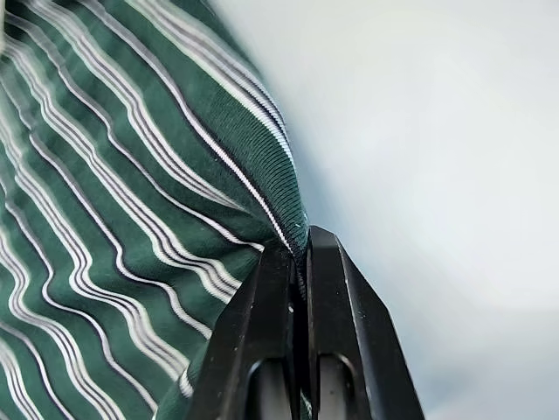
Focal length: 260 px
- Please verify whether the lens is less than 30 cm from point (76, 77).
- yes
- Could you estimate how far point (230, 164) is from the camera?
- 10.1 cm
- What's the distance from my viewpoint to point (250, 91)?
- 10.3 cm
- In terms of distance from the camera, does point (75, 46) exceed point (96, 301)?
- yes
- How far from the camera would you say point (373, 305) is?
- 6.2 cm
